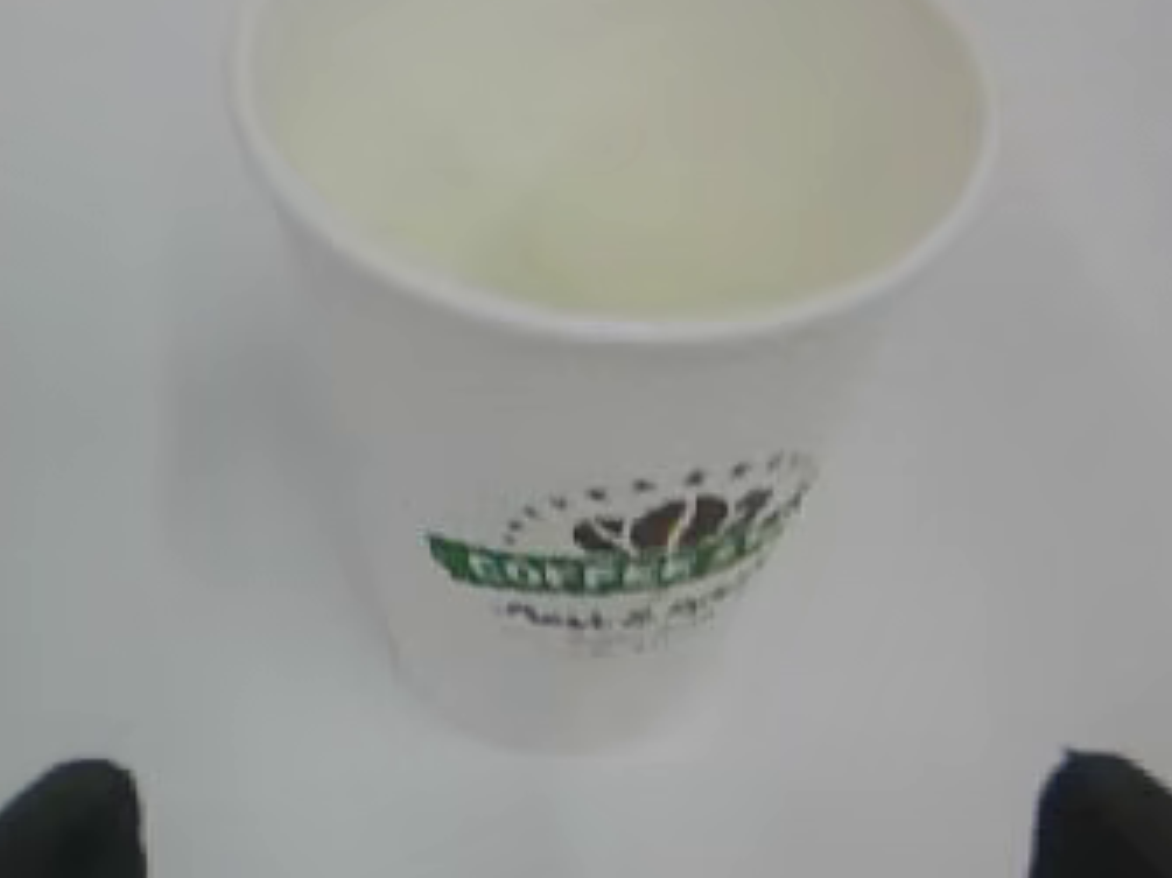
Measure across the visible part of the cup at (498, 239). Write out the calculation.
Physical span ~ 7.9 cm
Endpoints: (232, 89), (832, 428)
Span in pixels = sqrt((832 - 232)**2 + (428 - 89)**2) = 689 px
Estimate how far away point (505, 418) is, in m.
0.187
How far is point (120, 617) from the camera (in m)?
0.281
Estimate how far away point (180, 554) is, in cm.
29.0
